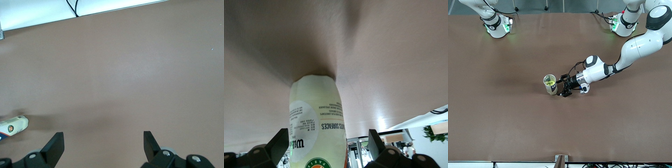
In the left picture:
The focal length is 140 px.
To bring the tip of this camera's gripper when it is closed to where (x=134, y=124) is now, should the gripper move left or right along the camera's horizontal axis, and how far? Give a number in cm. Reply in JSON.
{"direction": "right", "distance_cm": 11.3}

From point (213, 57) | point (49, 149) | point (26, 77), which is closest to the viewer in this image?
point (49, 149)

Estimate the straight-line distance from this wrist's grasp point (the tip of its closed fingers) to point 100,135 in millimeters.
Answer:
529

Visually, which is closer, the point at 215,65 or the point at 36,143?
the point at 215,65

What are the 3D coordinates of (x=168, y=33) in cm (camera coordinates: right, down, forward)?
(26.4, -23.9, 63.4)

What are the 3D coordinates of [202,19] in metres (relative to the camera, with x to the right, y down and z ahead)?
(0.416, -0.302, 0.625)

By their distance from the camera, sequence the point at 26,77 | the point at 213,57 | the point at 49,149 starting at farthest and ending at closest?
the point at 26,77, the point at 213,57, the point at 49,149

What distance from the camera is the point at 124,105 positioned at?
0.649 metres

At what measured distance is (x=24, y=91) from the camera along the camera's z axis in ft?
2.210

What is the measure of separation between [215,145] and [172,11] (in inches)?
26.01

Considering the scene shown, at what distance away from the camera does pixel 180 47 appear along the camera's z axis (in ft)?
2.074

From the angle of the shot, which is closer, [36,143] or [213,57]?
[213,57]

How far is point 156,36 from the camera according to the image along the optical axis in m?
0.637

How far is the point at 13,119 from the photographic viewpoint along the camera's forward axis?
1.965 feet

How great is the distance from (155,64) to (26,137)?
738 mm

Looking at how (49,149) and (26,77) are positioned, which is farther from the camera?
(26,77)

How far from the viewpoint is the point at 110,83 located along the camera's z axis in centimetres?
65.1

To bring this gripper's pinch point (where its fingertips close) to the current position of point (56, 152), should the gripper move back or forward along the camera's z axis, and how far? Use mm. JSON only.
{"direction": "back", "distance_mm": 34}

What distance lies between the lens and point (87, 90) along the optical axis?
65.7 centimetres

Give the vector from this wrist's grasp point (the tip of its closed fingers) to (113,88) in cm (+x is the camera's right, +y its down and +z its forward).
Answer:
(1.3, -4.0, 48.7)

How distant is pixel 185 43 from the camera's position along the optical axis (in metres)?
0.631

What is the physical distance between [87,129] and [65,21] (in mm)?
542

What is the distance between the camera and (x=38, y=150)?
674mm

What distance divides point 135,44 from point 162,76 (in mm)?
201

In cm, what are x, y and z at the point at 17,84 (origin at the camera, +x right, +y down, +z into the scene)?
(-48.2, 0.0, 67.5)

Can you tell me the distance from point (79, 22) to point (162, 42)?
1.335ft

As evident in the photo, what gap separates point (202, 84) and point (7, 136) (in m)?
0.883
